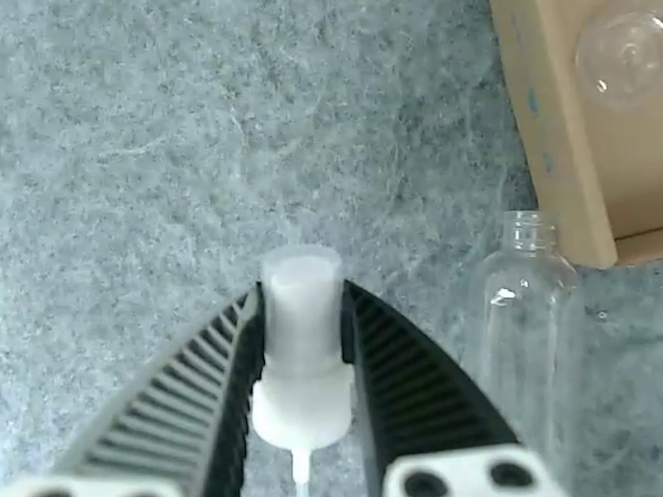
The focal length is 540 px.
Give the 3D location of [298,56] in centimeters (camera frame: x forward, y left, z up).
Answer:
(21.4, 1.3, 7.6)

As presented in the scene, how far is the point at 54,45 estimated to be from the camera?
0.23m

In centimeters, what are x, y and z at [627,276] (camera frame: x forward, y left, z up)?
(20.8, -11.5, -1.1)

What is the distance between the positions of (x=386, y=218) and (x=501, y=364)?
0.07 m

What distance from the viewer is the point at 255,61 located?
21.6 centimetres

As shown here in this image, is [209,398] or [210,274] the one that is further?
[210,274]

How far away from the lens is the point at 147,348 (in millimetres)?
227

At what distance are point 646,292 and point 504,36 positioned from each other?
112mm

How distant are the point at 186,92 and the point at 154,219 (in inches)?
2.10

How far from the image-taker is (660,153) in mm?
205

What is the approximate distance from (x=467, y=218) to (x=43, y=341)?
0.18 metres

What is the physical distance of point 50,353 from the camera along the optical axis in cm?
23.2

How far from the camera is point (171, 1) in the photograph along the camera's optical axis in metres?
0.22

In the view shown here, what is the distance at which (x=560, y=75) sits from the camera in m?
0.16

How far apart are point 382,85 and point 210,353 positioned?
5.58 inches

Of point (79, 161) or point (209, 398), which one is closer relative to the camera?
point (209, 398)

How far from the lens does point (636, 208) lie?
207mm

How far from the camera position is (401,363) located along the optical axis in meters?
0.11

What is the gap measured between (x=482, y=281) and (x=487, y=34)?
96mm

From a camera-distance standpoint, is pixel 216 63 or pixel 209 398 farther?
pixel 216 63

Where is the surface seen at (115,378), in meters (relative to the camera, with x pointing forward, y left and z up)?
(0.230, 0.091, -0.055)
